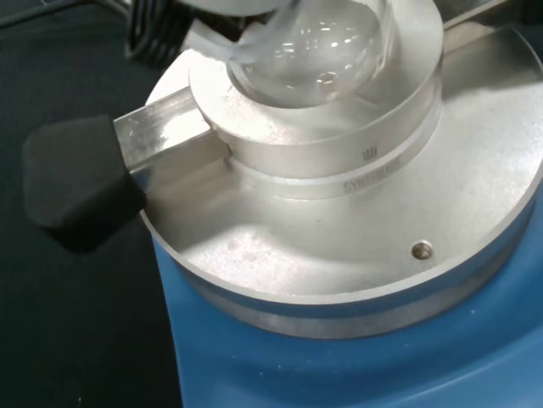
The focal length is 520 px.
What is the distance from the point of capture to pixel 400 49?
150 mm

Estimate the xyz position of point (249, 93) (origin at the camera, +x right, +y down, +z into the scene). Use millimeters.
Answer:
(-8, -34, 156)

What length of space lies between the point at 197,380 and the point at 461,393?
0.083m

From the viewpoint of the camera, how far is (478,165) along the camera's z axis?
0.156 meters

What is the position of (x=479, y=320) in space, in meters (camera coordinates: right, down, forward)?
(0.064, 0.036, 0.162)

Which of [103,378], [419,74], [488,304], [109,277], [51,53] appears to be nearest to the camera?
[419,74]

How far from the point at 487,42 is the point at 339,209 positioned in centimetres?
7.9

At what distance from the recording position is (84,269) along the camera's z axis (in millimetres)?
277

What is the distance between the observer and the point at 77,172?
15.6cm

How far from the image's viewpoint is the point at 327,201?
0.527ft

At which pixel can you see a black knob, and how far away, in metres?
(77,182), 0.154 metres

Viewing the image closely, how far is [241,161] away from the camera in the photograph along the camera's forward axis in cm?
16.2

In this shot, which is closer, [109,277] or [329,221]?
[329,221]

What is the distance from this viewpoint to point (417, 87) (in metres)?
0.142

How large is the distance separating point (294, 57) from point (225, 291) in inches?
2.83

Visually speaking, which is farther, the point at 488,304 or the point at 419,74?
the point at 488,304

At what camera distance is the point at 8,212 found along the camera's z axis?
0.312m

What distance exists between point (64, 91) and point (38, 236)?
121 mm
